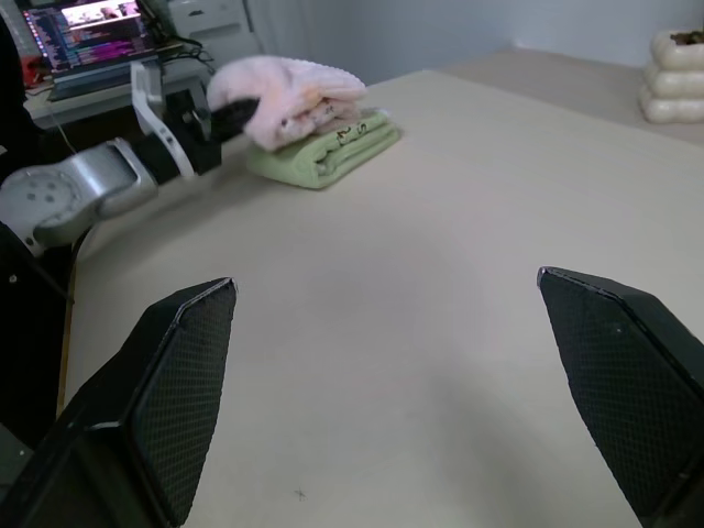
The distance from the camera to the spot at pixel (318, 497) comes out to 204 mm.
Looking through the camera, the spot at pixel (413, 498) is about 194 mm away.
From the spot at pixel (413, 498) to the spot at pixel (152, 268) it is 308 mm.
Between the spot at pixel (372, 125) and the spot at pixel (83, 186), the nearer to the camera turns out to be the spot at pixel (83, 186).
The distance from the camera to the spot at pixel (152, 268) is 398 mm.
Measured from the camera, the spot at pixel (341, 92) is 467 mm away.
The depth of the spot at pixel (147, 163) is 402 mm.
